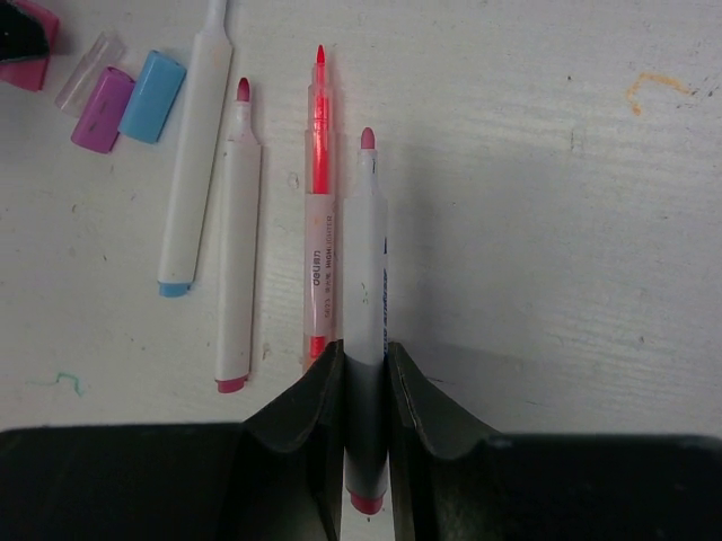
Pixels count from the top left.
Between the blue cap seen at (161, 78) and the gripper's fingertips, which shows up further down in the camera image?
The gripper's fingertips.
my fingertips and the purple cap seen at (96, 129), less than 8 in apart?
Yes.
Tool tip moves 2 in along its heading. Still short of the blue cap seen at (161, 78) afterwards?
Yes.
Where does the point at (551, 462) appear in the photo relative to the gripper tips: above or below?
Below.
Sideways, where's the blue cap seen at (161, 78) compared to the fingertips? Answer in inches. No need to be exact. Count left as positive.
3
